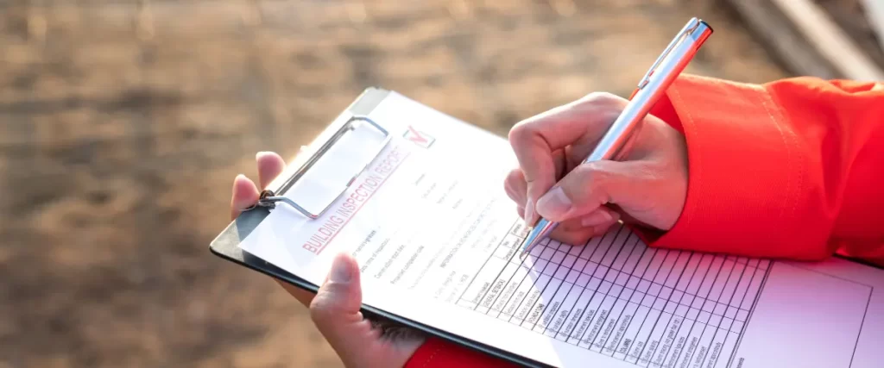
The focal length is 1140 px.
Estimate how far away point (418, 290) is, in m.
0.547
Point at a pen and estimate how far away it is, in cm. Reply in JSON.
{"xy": [636, 108], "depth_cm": 54.6}
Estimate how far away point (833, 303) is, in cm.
55.4
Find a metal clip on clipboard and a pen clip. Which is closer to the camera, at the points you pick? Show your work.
Metal clip on clipboard: at (312, 160), depth ≈ 60.3 cm
Pen clip: at (669, 48), depth ≈ 54.5 cm
Compare the depths: 54.5 < 60.3
Closer: pen clip
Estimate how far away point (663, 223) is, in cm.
56.9
